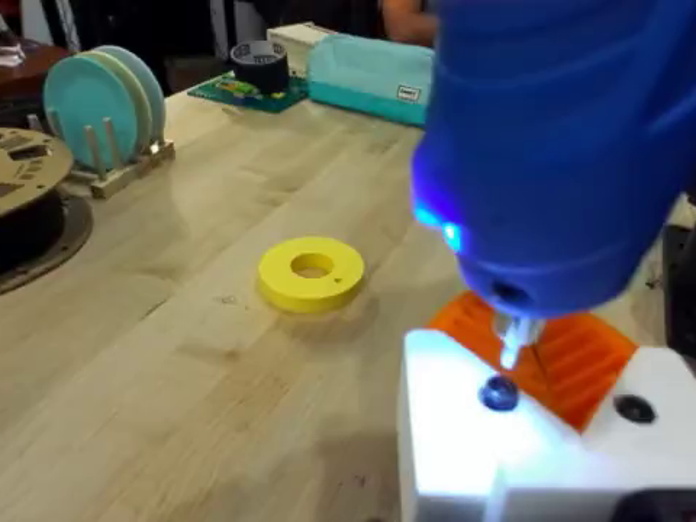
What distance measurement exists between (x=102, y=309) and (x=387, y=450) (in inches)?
10.01

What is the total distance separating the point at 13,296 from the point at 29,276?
0.022 m

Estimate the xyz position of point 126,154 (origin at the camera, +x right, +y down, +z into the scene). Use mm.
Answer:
(-238, -115, 588)

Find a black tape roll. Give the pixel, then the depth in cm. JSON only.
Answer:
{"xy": [261, 63], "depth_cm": 80.0}

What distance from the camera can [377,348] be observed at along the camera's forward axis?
396 millimetres

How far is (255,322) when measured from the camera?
41.9 centimetres

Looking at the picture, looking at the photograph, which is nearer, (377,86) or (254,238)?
(254,238)

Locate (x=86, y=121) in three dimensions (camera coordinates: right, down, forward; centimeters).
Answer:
(-27.8, -14.9, 58.4)

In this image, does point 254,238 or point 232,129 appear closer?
point 254,238

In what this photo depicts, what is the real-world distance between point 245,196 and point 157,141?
14.1 centimetres

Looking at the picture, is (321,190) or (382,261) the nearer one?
(382,261)

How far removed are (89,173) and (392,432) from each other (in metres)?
0.449

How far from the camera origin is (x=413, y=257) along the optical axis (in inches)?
19.48

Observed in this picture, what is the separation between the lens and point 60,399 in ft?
1.170

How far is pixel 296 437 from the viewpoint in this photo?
0.333 m

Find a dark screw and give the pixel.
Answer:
(499, 395)

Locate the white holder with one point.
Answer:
(558,437)

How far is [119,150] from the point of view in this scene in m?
0.586

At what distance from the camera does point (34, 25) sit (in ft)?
8.880

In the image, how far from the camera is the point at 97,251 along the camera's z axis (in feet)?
1.615

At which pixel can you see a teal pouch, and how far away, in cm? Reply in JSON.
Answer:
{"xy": [371, 73], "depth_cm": 77.2}
